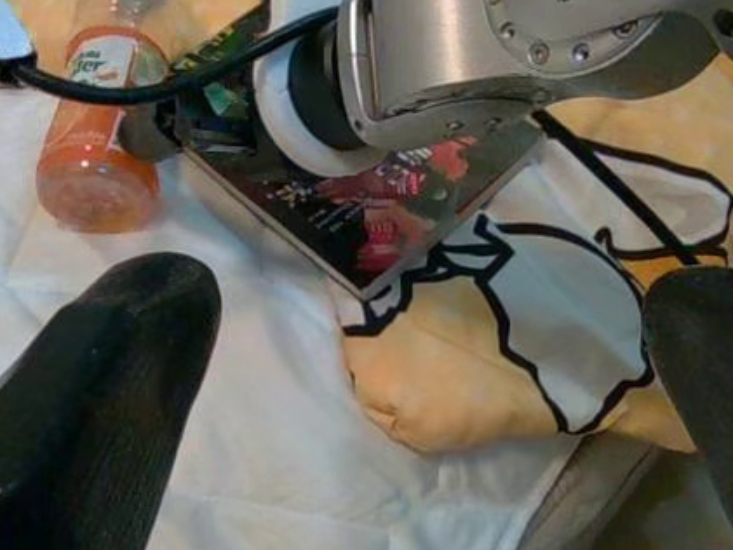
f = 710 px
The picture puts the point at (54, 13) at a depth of 41.7 cm.
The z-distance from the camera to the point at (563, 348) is 32.2 cm.
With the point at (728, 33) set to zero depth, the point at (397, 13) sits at 4.9 cm.
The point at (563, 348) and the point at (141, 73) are 24.3 cm apart.
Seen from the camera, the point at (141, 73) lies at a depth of 34.7 cm.
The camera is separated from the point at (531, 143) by 36.8 cm.
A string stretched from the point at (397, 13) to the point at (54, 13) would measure 30.4 cm.
